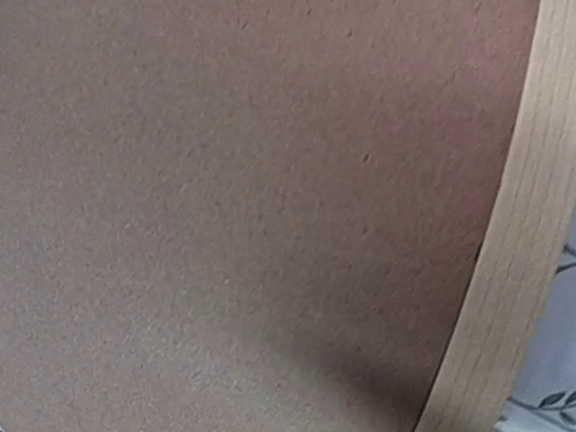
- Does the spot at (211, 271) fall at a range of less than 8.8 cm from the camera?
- no
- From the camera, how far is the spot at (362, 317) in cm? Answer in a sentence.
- It's roughly 12.0 cm from the lens.
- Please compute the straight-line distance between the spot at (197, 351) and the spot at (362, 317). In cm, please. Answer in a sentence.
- I'd say 5.7 cm.
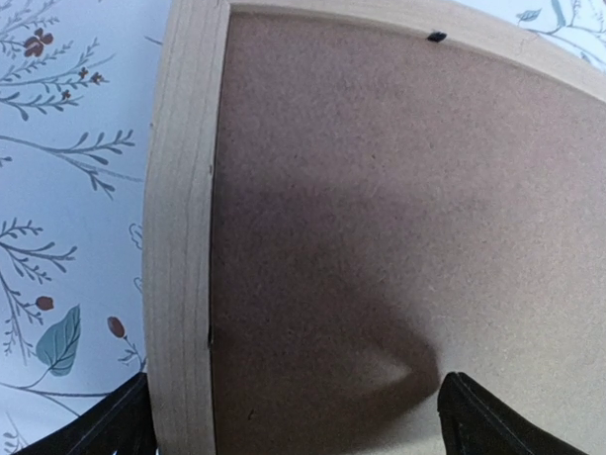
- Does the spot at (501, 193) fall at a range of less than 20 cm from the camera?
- yes
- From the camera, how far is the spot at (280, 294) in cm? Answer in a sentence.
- It's roughly 9.7 cm from the lens.
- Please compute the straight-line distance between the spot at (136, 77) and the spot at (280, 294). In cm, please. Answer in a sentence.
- I'd say 8.9 cm.
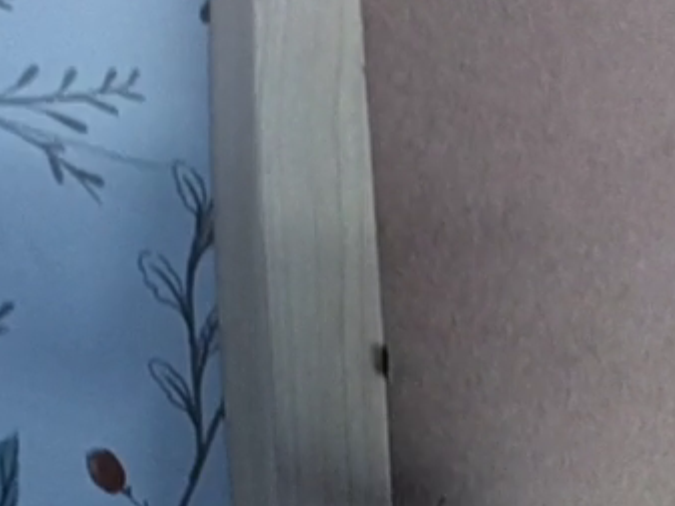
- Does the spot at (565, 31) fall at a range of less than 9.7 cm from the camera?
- no
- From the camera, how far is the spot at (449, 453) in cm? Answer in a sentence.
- It's roughly 11.3 cm from the lens.
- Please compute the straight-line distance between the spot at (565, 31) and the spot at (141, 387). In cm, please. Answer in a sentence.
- I'd say 11.0 cm.
